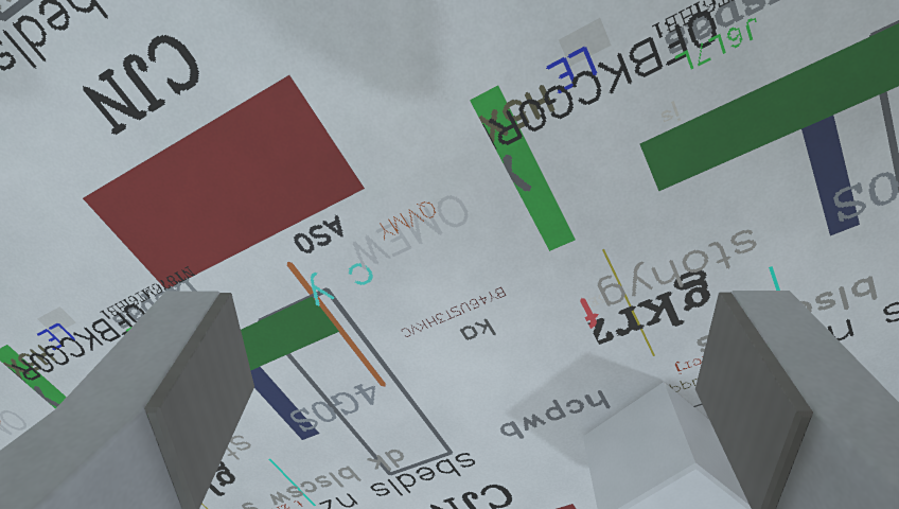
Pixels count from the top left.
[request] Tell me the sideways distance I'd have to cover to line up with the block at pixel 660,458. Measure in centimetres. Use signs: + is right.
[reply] 5
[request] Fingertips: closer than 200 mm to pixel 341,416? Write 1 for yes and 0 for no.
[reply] 1
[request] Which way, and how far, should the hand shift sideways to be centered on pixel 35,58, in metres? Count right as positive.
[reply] -0.11
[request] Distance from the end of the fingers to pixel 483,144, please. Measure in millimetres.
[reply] 68
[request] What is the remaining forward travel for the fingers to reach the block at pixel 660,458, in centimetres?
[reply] 4
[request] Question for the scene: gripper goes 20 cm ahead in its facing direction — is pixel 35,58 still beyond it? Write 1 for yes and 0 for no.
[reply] 0
